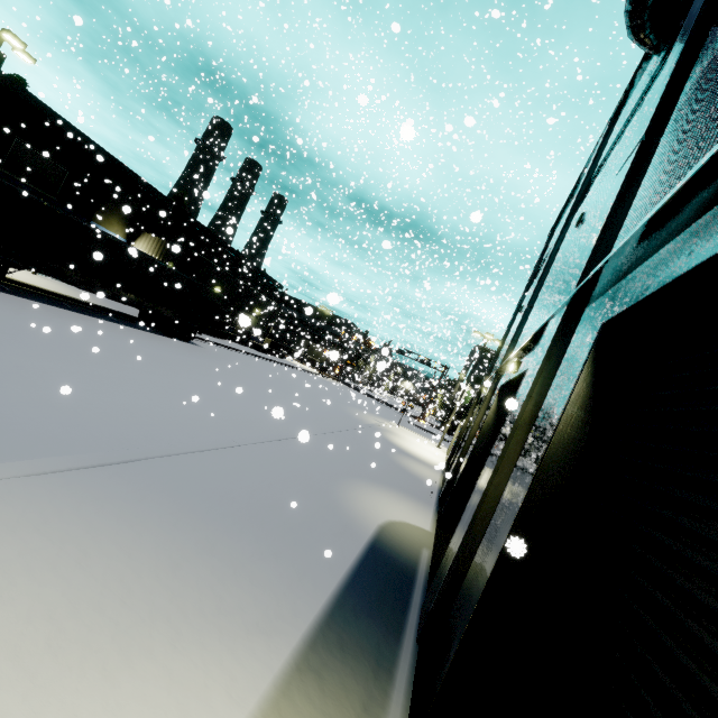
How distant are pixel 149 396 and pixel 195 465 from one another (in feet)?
15.0

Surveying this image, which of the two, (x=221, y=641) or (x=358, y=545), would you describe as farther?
(x=358, y=545)

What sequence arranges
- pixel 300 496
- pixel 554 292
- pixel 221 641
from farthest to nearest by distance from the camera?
pixel 554 292
pixel 300 496
pixel 221 641

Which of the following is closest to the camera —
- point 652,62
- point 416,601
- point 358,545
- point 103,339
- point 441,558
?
point 416,601

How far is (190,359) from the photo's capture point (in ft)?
61.2

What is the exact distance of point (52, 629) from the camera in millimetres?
2807

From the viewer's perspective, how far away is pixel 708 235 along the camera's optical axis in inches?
90.2

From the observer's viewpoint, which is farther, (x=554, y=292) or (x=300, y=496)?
(x=554, y=292)

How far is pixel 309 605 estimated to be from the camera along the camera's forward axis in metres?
4.41

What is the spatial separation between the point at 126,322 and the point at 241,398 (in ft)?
36.1

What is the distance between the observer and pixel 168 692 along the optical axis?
276cm

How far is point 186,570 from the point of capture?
13.3 feet

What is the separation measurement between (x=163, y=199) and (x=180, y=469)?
3832 cm

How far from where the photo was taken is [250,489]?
6.72 metres

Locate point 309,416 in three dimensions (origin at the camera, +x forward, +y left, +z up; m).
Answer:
(18.19, 2.53, -2.93)

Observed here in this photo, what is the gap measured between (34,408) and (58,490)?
326 cm

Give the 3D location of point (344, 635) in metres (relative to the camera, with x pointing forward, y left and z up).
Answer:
(4.18, 0.16, -3.22)

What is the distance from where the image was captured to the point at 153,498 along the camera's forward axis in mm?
5078

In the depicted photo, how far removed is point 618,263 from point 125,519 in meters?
6.14

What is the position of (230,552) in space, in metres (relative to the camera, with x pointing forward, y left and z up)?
(4.70, 1.68, -2.53)

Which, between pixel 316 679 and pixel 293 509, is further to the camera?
pixel 293 509

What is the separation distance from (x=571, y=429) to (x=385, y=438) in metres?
17.9

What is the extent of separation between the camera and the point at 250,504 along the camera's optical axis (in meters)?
6.19
